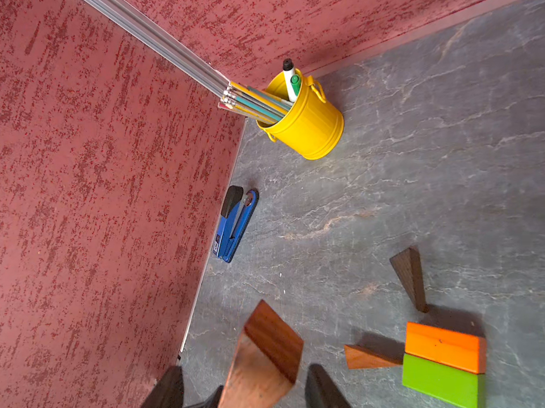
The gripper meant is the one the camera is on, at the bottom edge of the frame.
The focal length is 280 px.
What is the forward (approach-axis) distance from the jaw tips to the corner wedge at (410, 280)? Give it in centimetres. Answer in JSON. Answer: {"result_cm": 18.5}
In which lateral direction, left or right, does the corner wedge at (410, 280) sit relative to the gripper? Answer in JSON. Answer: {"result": "right"}
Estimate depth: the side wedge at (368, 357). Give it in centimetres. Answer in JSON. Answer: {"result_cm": 31.4}
